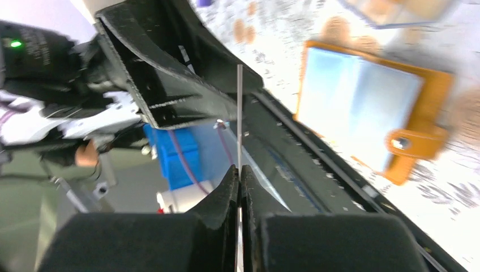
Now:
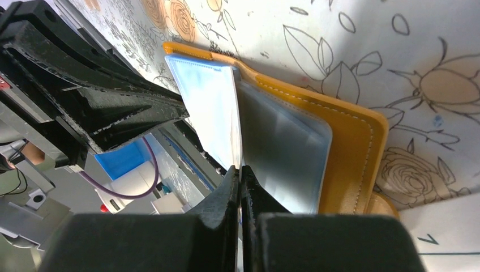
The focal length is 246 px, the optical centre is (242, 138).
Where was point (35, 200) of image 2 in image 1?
[100, 190]
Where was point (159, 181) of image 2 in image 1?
hidden
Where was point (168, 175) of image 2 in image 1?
hidden
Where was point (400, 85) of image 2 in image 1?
out of view
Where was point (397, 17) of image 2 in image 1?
out of view
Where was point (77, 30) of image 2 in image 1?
hidden
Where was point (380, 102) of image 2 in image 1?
out of view
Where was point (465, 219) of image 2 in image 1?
out of view
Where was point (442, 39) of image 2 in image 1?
out of view
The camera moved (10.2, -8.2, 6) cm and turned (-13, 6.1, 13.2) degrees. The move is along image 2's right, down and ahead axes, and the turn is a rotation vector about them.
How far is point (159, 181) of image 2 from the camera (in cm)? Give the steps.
In image 1: hidden, so can't triangulate
Depth by eye ≈ 75.1 cm
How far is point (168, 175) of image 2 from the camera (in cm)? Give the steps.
In image 1: hidden, so can't triangulate
Depth by eye ≈ 57.6 cm
